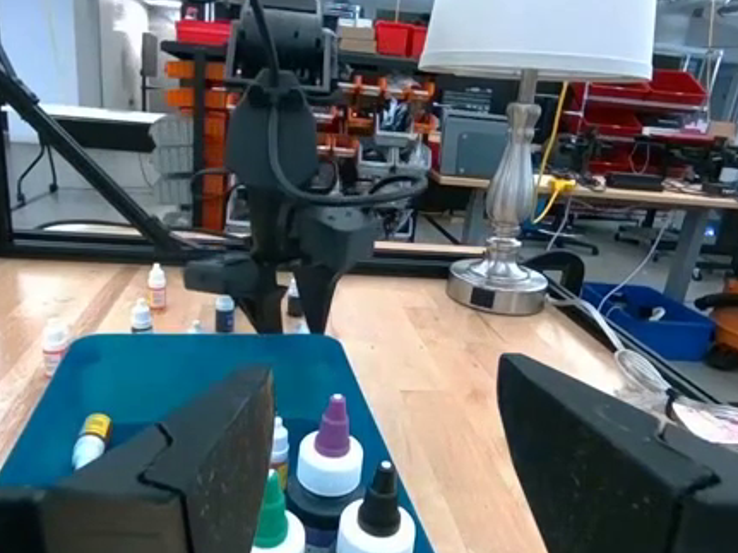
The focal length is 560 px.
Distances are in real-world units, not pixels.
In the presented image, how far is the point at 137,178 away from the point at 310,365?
11.142 ft

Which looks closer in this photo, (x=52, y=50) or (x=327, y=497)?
(x=327, y=497)

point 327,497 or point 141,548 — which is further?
point 327,497

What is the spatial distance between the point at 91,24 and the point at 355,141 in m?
3.241

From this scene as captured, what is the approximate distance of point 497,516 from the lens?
35.1cm

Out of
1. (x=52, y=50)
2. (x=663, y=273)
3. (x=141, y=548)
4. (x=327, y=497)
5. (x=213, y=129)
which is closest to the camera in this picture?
(x=141, y=548)

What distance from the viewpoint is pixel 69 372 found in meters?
0.353

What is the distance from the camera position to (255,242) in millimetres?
432

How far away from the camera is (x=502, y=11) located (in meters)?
0.569

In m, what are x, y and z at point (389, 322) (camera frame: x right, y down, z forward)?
(0.022, 0.052, 0.629)

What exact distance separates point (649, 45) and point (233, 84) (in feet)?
1.401

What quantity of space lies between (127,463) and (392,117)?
7.656 feet

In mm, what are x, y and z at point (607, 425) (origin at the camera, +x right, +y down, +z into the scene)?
(31, 20, 76)

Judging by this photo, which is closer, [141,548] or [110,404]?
[141,548]

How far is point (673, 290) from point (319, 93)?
3.116 m

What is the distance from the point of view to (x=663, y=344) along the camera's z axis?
255.6cm

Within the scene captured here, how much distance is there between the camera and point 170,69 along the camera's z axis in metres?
2.451

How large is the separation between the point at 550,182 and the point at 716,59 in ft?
10.037

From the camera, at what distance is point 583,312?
67.8 centimetres

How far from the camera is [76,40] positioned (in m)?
4.231

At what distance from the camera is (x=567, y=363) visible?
57.4 centimetres

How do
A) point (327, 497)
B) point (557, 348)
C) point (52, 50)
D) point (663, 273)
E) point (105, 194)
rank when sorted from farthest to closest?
point (52, 50)
point (663, 273)
point (105, 194)
point (557, 348)
point (327, 497)

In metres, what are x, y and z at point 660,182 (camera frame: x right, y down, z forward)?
(1.341, -0.435, 2.653)
